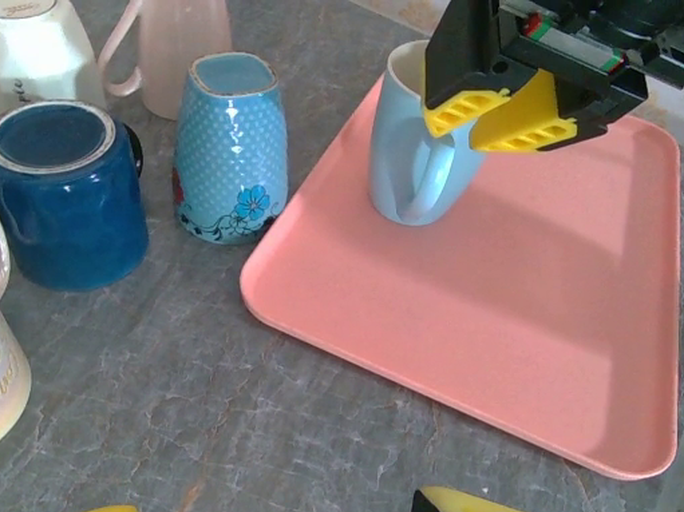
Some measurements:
1. How wide does the light blue dotted mug located at (230,187) measure? Reply in plain English.
From the image, the width of the light blue dotted mug located at (230,187) is estimated at 71mm.
2. What's the span of the light blue dotted mug located at (230,187) along its longest direction? Reply in plain English.
The physical length of the light blue dotted mug located at (230,187) comes to roughly 120mm.
3. Where along the depth axis is the light blue dotted mug located at (230,187), counting from the camera? Reply in plain English.
The light blue dotted mug located at (230,187) has a depth from the camera of 334mm.
4. How far apart are the pink tray located at (525,310) and the light blue dotted mug located at (230,187) in real space, point to point? Reply in plain English.
The vector from the pink tray located at (525,310) to the light blue dotted mug located at (230,187) has a length of 212mm.
